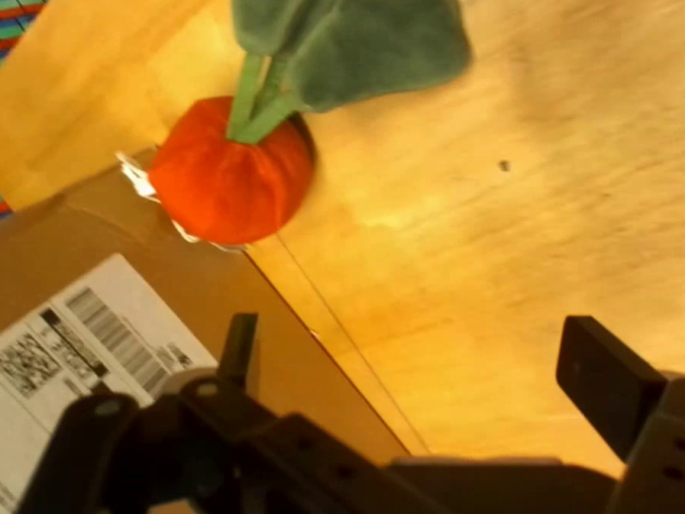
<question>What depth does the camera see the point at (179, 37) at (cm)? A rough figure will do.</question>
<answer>32 cm</answer>
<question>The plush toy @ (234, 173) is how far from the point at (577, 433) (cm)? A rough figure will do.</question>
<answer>25 cm</answer>
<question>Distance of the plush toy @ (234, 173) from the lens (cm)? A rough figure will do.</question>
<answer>27 cm</answer>
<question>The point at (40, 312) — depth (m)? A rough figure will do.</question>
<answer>0.26 m</answer>
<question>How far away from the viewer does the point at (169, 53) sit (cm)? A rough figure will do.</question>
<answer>33 cm</answer>
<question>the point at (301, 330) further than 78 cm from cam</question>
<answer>no</answer>
